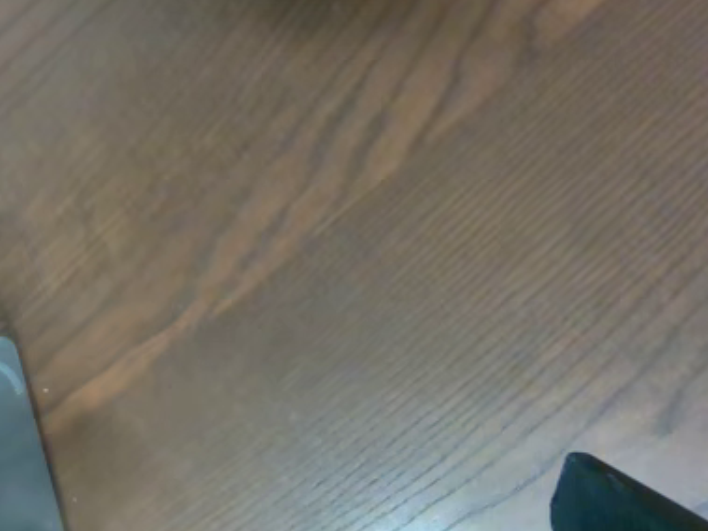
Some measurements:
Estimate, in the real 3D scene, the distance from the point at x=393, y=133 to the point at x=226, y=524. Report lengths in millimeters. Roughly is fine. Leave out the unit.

236

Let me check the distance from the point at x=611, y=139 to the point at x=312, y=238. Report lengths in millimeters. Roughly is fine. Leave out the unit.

153

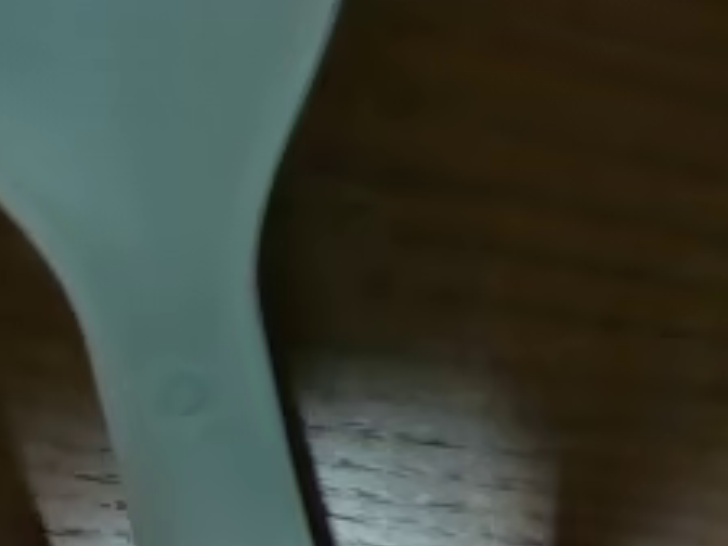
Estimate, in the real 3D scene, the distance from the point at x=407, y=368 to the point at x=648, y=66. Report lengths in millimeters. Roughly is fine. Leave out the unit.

30

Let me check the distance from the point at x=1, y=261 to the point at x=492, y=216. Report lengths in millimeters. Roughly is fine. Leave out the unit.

38

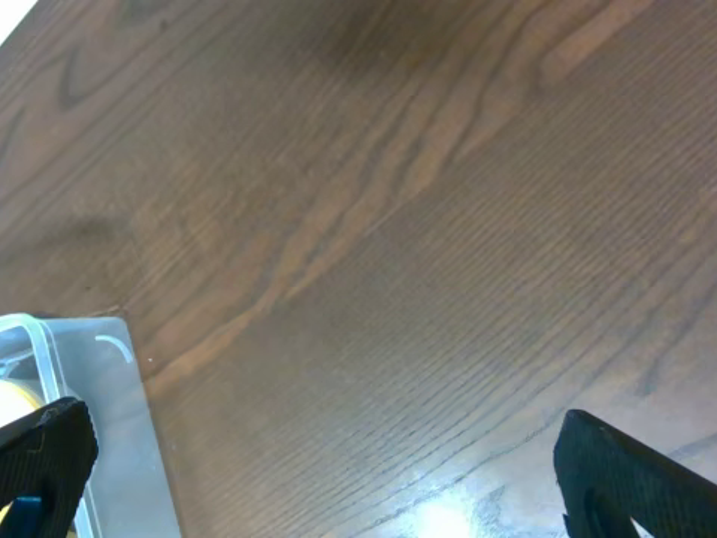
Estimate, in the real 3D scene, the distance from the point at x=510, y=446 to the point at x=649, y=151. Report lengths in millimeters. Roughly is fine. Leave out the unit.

196

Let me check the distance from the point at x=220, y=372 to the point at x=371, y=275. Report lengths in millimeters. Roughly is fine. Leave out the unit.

136

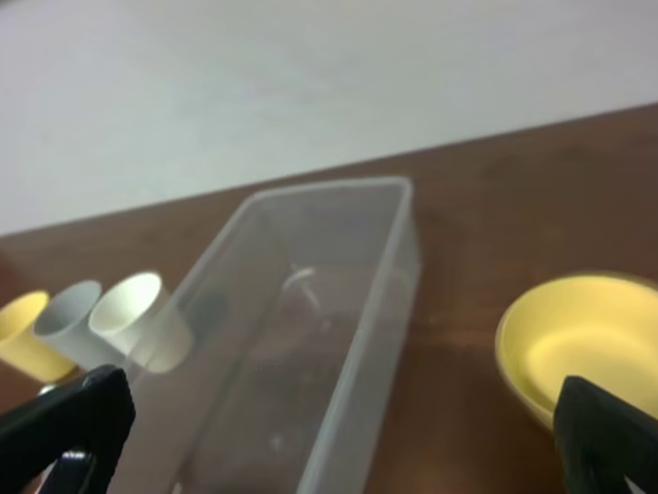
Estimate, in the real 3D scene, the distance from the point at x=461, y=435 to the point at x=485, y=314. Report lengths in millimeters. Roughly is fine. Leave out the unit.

108

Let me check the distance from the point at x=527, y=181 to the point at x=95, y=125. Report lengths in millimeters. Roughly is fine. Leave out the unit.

646

